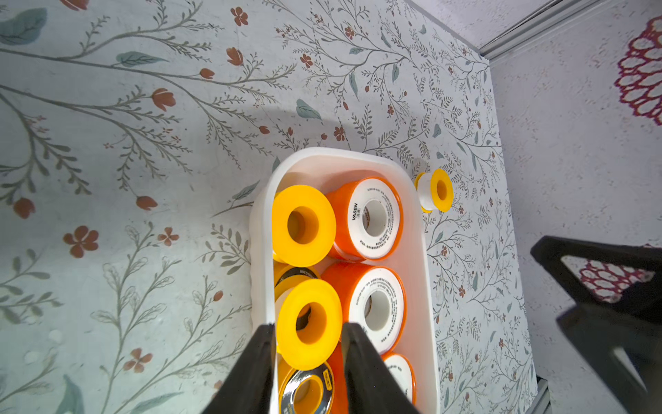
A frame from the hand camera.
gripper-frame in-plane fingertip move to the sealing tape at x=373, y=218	Right: 2 inches, down: 1 inch.
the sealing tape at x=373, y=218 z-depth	9 inches.
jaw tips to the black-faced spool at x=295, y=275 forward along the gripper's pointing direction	3 inches.
